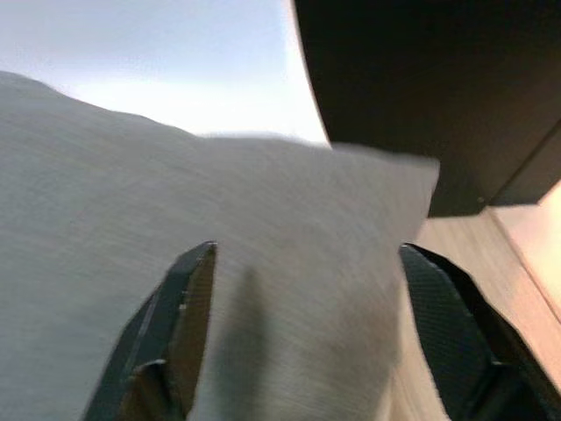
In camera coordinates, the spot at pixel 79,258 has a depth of 13.5 centimeters.
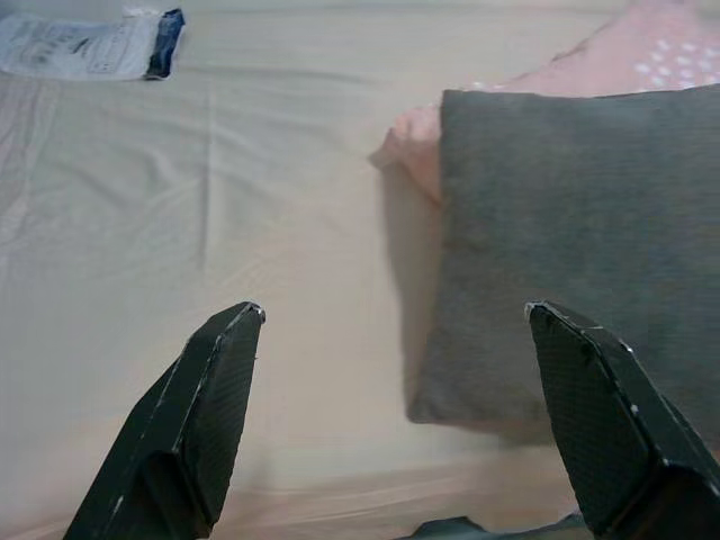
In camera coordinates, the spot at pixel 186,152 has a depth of 63.5 centimeters.
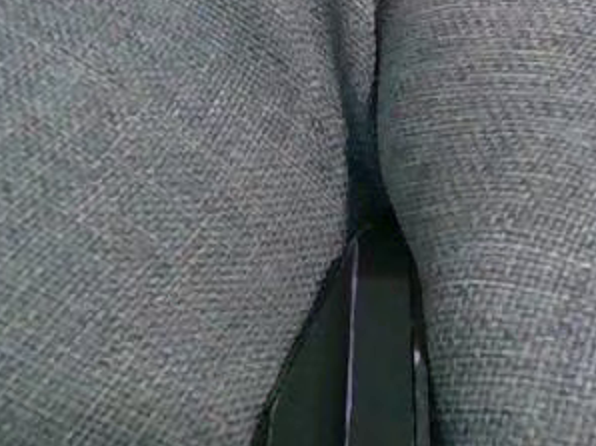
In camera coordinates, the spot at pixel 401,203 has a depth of 8.6 centimeters.
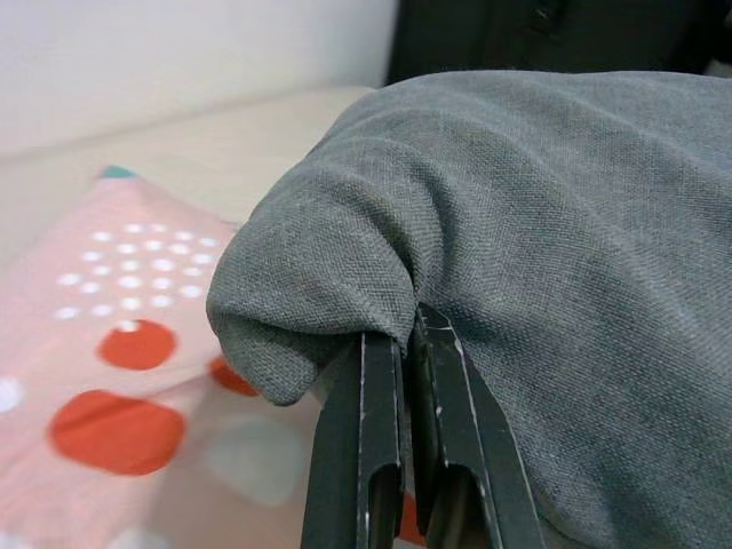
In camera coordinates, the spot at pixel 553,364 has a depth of 9.6 centimeters.
